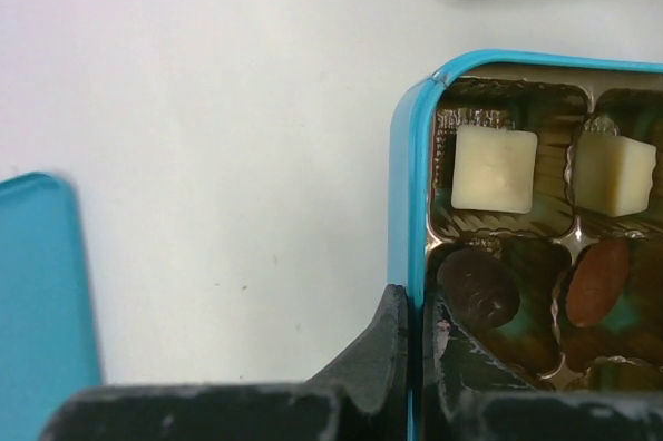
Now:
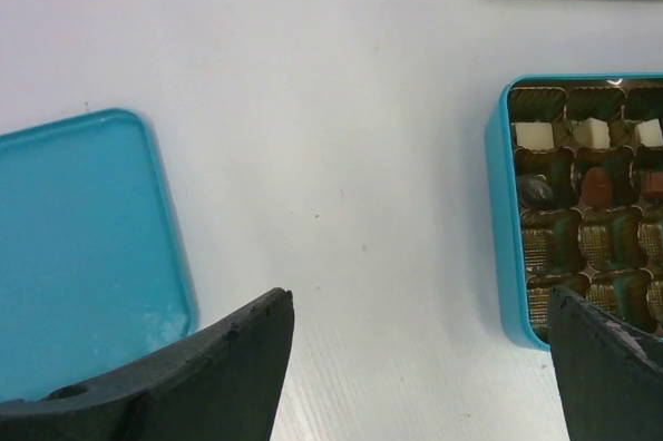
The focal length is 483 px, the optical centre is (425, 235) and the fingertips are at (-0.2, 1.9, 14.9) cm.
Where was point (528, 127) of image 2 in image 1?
[485, 142]
